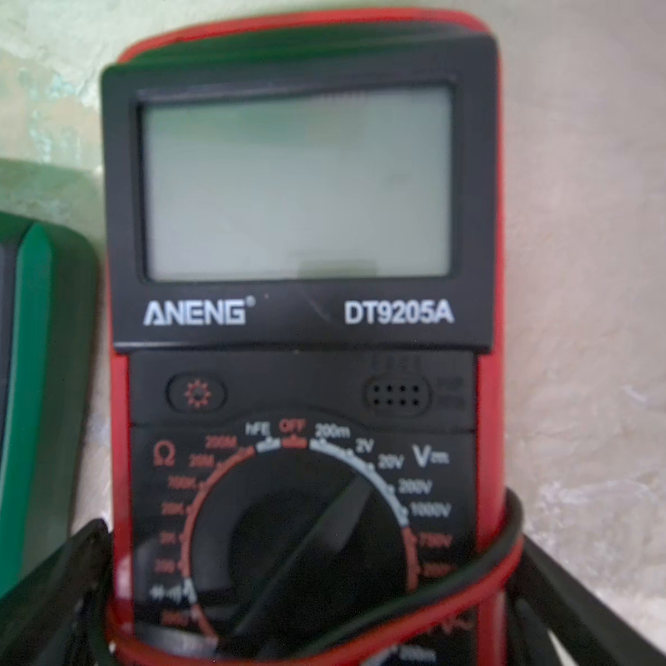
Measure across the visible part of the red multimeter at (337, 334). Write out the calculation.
True size: about 7.7 cm
Edge pixels: (112, 337), (501, 332)
Apparent size = sqrt((501 - 112)^2 + (337 - 332)^2) = 389 px
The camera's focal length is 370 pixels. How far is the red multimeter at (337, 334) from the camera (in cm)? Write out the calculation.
Distance from the camera = focal length * true size / apparent size = 370 * 7.7 / 389 = 7.3 cm
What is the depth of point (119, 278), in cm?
7.7
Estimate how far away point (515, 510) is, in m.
0.08
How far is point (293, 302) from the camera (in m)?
0.07
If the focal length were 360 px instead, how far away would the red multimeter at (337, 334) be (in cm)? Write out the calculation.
Distance from the camera = focal length * true size / apparent size = 360 * 7.7 / 389 = 7.1 cm
